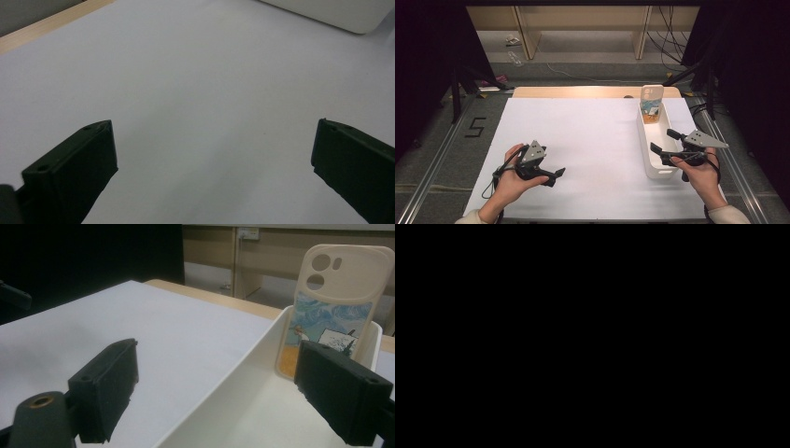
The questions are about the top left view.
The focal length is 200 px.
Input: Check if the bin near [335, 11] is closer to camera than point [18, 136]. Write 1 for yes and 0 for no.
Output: 0
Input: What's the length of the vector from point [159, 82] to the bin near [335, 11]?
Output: 10.3 inches
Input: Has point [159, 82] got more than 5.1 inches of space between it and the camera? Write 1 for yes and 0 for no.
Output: 1
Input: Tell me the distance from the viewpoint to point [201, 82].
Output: 9.8 inches
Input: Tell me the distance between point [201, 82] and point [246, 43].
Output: 3.9 inches
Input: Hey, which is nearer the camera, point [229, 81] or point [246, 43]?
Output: point [229, 81]
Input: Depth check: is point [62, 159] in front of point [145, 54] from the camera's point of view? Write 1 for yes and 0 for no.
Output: 1
